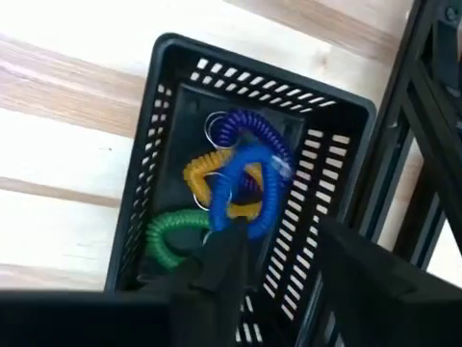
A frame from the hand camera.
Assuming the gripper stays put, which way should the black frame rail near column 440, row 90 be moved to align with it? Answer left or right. left
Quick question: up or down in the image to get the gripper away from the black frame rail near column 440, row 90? down
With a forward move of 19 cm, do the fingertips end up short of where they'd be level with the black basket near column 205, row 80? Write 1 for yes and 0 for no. 0
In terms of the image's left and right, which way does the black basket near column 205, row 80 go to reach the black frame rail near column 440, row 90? right
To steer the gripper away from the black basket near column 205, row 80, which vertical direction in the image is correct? down
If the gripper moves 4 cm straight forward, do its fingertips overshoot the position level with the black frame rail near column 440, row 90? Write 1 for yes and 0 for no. 0
